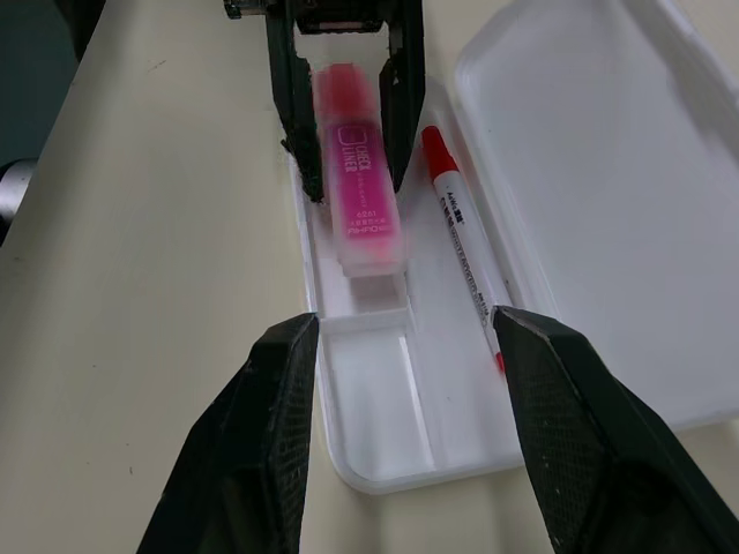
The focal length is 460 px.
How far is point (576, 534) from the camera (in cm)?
6.7
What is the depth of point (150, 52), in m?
0.26
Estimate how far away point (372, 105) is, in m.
0.20
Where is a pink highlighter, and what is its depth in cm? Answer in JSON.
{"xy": [367, 239], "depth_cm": 17.1}
